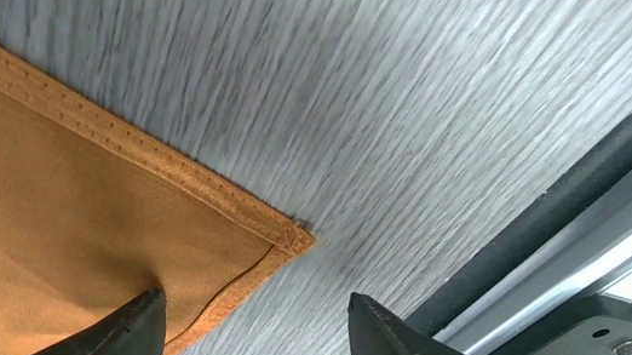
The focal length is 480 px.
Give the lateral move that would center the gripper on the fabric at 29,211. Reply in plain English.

Something like 5.8 centimetres to the left.

